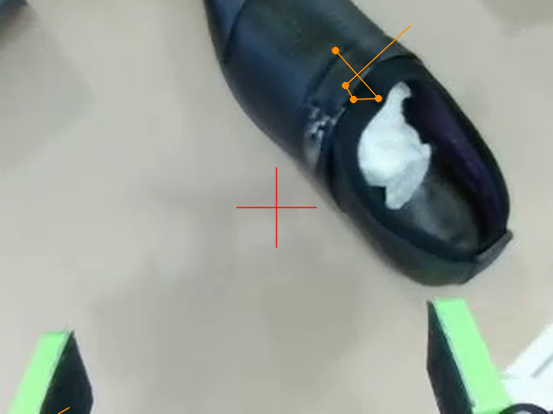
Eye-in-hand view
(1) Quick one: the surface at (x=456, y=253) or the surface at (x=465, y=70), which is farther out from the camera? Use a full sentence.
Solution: Of the surface at (x=465, y=70) and the surface at (x=456, y=253), the one with the larger depth is the surface at (x=465, y=70).
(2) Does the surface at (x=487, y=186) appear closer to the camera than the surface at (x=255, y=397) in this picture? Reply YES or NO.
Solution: YES.
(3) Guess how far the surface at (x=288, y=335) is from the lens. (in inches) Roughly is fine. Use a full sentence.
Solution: Relative to the camera, the surface at (x=288, y=335) sits at a depth of 16 in.
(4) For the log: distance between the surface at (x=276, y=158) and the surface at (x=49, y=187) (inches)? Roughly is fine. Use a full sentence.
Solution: From the surface at (x=276, y=158) to the surface at (x=49, y=187) it is 6 in.
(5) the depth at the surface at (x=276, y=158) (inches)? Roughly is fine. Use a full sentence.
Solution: From the lens, the surface at (x=276, y=158) is about 16 in away.
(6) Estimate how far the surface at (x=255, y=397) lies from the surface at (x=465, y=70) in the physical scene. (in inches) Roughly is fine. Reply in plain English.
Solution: Straight-line distance, the surface at (x=465, y=70) to the surface at (x=255, y=397): 10 in.
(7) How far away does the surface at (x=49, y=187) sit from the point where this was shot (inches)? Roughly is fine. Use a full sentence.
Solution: Relative to the camera, the surface at (x=49, y=187) sits at a depth of 15 in.
